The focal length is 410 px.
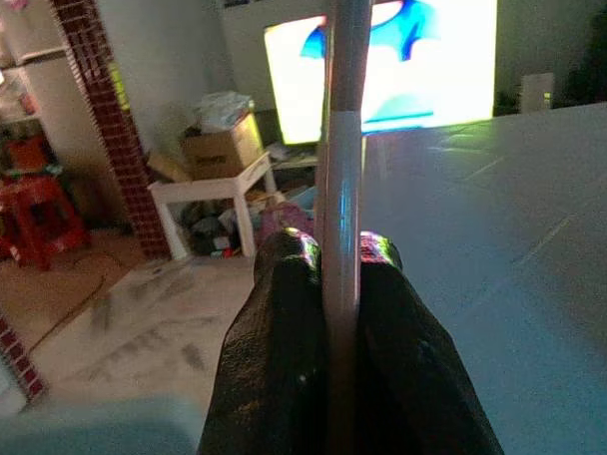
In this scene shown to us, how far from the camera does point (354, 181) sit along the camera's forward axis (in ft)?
0.224

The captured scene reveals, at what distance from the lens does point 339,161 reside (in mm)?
68

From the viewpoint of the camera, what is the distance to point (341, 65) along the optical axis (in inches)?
2.69

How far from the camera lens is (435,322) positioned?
6.4 cm

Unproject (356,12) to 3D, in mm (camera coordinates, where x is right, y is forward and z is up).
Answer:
(9, 67, 36)

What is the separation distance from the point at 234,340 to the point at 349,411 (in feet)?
0.072

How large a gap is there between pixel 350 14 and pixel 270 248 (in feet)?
0.148

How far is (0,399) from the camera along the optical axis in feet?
3.970

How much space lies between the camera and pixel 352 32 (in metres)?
0.067

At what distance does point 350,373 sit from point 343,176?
3.2 centimetres

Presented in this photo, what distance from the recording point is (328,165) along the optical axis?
0.069m

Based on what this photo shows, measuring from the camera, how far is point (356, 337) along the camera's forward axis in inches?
2.56

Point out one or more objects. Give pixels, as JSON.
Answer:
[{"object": "small white table", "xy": [213, 194]}, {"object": "bright screen", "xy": [406, 58]}, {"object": "brick pillar", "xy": [107, 139]}]

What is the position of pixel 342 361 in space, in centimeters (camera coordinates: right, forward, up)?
(0.6, 6.5, -2.2)
